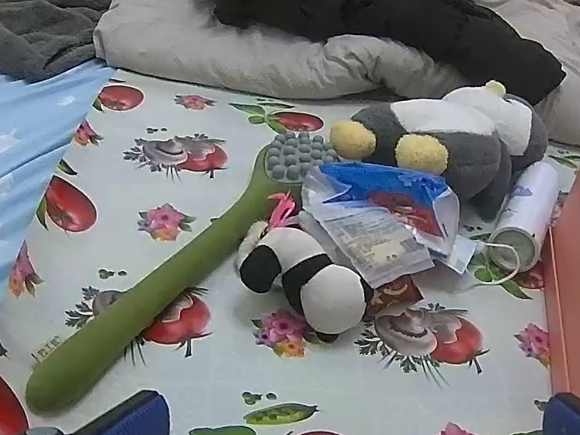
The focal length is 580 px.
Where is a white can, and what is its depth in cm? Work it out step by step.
Location: (526, 213)
Edges: (505, 205), (548, 228)
Span in pixels = √((548 − 505)² + (228 − 205)²) = 49 px
Physical span ≈ 5.7 cm
Depth = focal length × physical span / span in pixels = 580 × 5.7 / 49 = 67.5 cm
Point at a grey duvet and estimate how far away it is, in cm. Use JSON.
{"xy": [281, 46], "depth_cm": 85.4}
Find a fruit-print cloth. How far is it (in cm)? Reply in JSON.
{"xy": [203, 389], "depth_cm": 43.0}
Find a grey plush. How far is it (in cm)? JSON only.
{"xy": [451, 144], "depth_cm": 61.4}
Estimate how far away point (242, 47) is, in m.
0.84
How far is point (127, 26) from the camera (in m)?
0.81
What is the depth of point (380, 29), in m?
0.84
